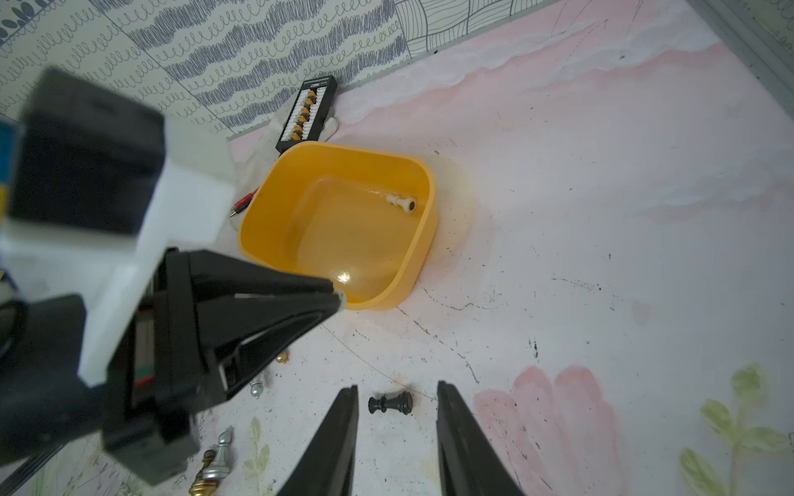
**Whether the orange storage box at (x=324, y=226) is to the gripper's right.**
nope

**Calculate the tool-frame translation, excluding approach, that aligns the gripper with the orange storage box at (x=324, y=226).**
left by 9.9 centimeters / down by 6.7 centimeters

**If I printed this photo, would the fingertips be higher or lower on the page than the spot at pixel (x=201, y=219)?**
lower

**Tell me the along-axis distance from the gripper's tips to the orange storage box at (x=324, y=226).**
about 29.3 centimeters

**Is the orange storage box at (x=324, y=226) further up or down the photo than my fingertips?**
up

